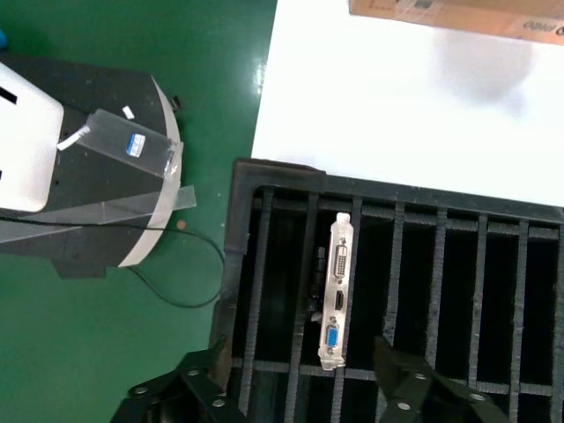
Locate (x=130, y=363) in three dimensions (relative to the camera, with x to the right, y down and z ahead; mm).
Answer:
(-474, 464, 1062)

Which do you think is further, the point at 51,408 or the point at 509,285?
the point at 51,408

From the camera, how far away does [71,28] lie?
111.4 centimetres

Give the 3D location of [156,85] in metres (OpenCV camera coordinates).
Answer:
(-0.334, -0.338, 0.901)

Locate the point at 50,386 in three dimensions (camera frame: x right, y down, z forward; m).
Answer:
(-0.712, 0.527, 1.042)

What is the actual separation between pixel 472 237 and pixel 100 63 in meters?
1.22

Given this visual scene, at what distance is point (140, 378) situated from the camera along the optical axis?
1.06 metres

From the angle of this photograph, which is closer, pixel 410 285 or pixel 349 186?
pixel 349 186

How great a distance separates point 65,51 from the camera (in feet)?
3.63

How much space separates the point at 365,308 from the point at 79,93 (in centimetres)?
89.1

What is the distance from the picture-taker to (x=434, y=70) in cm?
46.0

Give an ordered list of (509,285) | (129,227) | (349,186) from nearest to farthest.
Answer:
(349,186)
(509,285)
(129,227)

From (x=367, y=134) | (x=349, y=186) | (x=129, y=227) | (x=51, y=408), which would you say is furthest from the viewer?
(x=51, y=408)

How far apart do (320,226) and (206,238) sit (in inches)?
32.55

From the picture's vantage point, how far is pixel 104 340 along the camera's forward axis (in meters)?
1.06

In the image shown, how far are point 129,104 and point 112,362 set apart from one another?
2.540 feet

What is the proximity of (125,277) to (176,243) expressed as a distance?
0.19 m

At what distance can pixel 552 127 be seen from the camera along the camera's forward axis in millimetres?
458

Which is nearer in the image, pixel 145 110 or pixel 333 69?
pixel 333 69

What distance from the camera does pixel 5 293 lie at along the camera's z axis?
1.05m

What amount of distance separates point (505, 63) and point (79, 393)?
133.0 cm

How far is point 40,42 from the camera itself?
1.10 meters

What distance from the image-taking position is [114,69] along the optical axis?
34.72 inches
